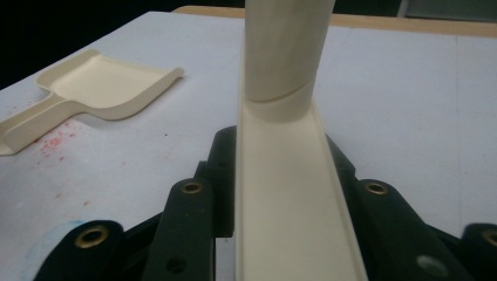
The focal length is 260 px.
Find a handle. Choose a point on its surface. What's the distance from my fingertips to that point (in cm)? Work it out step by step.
Where the fingertips would meet: pixel (268, 155), depth ~ 11.2 cm
Handle: pixel (28, 125), depth ~ 24.5 cm
Ahead = object depth - fingertip depth = 24.5 - 11.2 = 13.3 cm
Right of the fingertips ~ -22.2 cm
Down from the fingertips ~ -2.1 cm
Total distance = sqrt(ahead**2 + right**2 + down**2) = sqrt(13.3**2 + (-22.2)**2 + (-2.1)**2) = 26.0 cm
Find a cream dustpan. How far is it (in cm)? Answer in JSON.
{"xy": [104, 87], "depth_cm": 31.4}
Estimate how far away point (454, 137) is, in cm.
19.7
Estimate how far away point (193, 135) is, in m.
0.233
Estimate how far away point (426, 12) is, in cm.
133.1
